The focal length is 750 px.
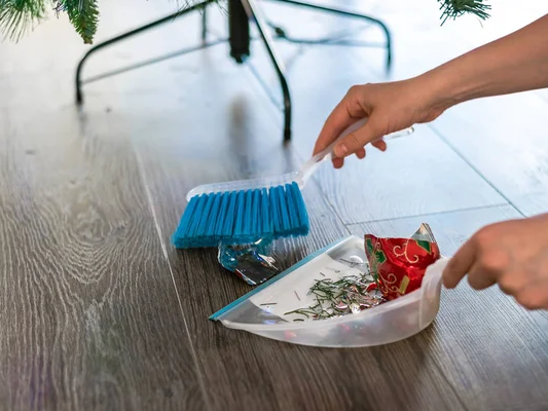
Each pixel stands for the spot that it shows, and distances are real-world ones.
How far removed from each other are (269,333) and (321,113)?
655mm

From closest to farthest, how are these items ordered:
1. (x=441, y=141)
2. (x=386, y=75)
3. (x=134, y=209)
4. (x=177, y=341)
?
1. (x=177, y=341)
2. (x=134, y=209)
3. (x=441, y=141)
4. (x=386, y=75)

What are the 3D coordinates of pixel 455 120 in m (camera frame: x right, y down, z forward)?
(0.33, -0.15, 1.34)

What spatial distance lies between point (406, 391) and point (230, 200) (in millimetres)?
359

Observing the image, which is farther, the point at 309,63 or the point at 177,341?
the point at 309,63

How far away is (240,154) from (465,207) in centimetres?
38

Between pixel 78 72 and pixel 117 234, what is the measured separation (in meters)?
0.52

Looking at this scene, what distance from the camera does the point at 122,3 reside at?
2.01 meters

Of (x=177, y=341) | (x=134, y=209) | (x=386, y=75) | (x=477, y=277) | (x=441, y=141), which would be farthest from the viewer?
(x=386, y=75)

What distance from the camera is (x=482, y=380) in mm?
746

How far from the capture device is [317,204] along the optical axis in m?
1.08

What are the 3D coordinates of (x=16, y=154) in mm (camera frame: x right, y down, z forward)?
(-416, -82, 1228)

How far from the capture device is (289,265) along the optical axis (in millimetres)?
937

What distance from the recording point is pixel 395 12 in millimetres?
1926

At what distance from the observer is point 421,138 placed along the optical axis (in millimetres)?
1278

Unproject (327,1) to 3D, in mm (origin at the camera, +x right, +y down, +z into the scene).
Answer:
(142, -543, 2002)

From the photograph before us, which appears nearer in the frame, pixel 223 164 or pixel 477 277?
pixel 477 277

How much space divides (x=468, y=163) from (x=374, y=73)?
425 mm

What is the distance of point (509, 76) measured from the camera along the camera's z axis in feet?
2.68

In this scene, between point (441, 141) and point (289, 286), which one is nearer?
point (289, 286)

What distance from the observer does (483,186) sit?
112cm

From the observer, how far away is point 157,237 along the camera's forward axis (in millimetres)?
999

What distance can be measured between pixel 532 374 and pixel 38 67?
1.22 m
